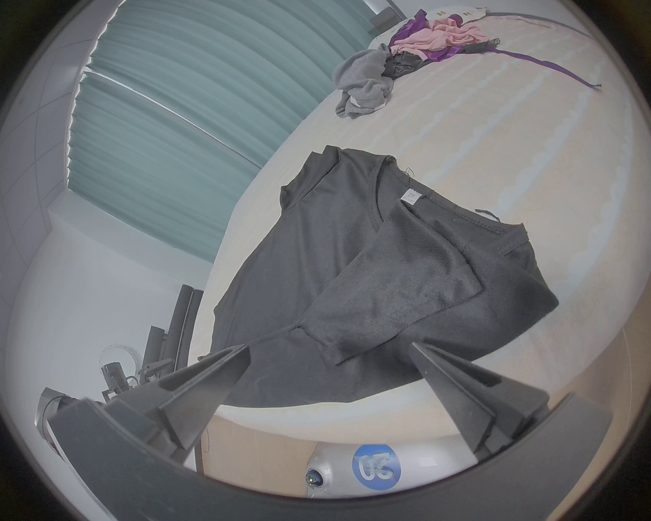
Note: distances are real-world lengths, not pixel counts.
Going straight from the point at (x=421, y=405) to the point at (x=262, y=239) covers 16.3 inches.
The z-distance from the camera to the point at (x=262, y=239) is 16.1 inches.
The z-distance from the camera to the point at (x=264, y=121) is 47.8 inches.
The vector from the point at (x=399, y=360) to the point at (x=347, y=265) has a length of 4.1 inches.
